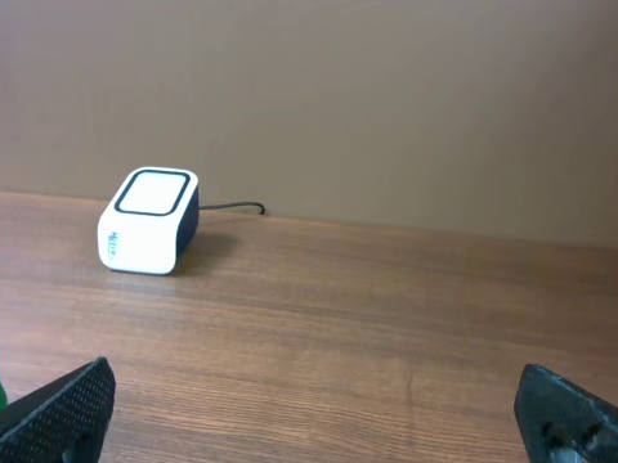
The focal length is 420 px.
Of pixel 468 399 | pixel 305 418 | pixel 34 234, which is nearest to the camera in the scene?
pixel 305 418

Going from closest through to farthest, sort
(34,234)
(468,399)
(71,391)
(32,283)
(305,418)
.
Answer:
(71,391) → (305,418) → (468,399) → (32,283) → (34,234)

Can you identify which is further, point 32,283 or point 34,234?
point 34,234

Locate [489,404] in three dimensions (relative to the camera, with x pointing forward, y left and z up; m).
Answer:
(0.333, -0.146, -0.140)

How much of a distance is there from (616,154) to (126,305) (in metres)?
0.64

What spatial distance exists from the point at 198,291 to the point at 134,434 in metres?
0.18

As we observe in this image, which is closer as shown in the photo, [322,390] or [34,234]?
[322,390]

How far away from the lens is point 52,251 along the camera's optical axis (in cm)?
51.0

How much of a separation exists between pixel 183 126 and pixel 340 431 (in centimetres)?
46.7

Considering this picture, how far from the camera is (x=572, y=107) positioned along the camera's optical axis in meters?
0.54

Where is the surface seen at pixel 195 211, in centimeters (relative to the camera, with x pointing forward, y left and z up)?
(52.2, 14.1, 2.5)

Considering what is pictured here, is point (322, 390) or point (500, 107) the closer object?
point (322, 390)

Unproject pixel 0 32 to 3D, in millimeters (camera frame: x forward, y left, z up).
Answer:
(566, 417, 270)

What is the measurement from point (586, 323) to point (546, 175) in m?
0.23

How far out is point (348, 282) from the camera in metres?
0.49

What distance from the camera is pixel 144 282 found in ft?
1.51

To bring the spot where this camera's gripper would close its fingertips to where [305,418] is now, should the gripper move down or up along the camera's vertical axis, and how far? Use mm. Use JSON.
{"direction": "down", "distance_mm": 105}

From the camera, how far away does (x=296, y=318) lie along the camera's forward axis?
0.42 m

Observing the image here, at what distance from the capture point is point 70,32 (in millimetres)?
558

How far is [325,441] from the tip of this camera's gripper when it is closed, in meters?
0.23

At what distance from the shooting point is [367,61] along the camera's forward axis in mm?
538

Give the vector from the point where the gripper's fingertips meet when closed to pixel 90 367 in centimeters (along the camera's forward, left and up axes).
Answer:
(-0.7, 4.7, 0.6)

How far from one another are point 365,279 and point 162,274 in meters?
0.23

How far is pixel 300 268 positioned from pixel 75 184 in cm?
40.5

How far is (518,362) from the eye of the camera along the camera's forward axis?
37.9 centimetres

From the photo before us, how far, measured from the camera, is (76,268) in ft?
1.57

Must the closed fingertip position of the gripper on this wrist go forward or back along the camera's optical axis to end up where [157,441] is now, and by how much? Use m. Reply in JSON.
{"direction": "forward", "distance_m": 0.189}
